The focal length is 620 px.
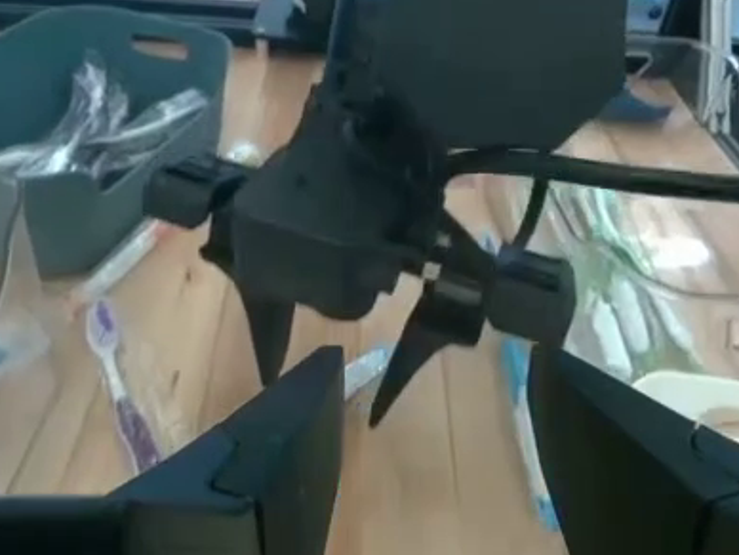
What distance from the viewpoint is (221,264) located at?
260 millimetres

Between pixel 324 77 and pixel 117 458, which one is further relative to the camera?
pixel 117 458

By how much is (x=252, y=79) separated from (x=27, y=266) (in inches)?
13.17

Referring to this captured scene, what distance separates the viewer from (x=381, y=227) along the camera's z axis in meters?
0.19

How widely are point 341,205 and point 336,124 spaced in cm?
3.7

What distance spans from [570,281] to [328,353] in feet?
0.52

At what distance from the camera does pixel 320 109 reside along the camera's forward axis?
0.719 ft

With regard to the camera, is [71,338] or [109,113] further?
[109,113]

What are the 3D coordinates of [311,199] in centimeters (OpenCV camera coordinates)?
(-1.8, -2.5, 19.4)

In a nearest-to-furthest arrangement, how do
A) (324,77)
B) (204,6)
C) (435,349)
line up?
1. (324,77)
2. (435,349)
3. (204,6)

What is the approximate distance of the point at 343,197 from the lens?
0.20 meters

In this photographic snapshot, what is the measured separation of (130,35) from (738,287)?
45.7 centimetres

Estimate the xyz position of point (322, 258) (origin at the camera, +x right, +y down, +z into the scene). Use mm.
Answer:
(-14, -6, 189)

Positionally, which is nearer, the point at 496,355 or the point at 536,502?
the point at 536,502

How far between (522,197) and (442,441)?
0.21 metres

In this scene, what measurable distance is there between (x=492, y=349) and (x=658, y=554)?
0.28 m

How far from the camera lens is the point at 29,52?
0.43 metres

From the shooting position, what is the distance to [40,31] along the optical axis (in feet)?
1.41

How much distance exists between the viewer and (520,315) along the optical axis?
228 millimetres

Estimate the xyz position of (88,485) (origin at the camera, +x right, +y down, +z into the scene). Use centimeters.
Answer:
(-12.2, 9.0, 27.3)

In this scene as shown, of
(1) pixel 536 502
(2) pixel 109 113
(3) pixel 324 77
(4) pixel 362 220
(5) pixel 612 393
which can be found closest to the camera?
(5) pixel 612 393

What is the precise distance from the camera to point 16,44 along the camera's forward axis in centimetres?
41.9

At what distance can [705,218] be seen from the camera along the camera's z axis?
448 millimetres
